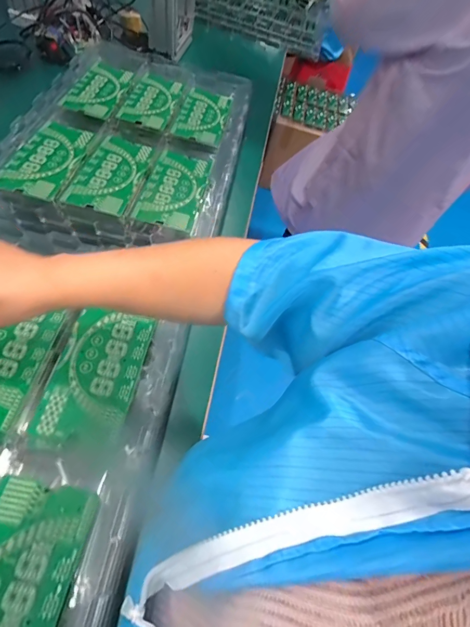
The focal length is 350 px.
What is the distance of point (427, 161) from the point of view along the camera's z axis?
3.316 feet

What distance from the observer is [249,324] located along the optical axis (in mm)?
321

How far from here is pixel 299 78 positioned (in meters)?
1.866

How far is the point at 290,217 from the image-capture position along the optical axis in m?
1.153

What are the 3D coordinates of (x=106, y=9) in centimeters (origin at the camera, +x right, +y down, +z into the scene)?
(-40.3, -95.6, 108.9)

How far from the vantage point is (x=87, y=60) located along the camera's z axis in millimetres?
868

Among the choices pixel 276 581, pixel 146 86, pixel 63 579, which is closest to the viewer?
pixel 276 581

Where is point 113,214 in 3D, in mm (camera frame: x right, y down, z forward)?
(-221, -178, 627)

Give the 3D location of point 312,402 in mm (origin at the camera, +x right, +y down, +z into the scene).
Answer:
(50, 57, 221)

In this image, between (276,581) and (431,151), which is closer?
(276,581)

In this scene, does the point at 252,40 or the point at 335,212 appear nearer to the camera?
the point at 335,212

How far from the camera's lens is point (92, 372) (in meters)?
0.488

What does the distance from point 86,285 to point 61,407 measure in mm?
248

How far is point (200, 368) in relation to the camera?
0.658 m

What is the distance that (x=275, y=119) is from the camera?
155.9cm

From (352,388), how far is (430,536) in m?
0.082

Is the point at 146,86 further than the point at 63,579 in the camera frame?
Yes

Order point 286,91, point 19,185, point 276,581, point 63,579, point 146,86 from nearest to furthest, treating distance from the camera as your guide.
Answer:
point 276,581, point 63,579, point 19,185, point 146,86, point 286,91

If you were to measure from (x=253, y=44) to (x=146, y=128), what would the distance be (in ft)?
2.550

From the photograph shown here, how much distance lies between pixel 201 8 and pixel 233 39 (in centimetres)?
13.5

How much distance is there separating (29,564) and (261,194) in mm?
1440

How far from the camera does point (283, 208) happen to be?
3.795 feet

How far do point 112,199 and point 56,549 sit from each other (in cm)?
54.4
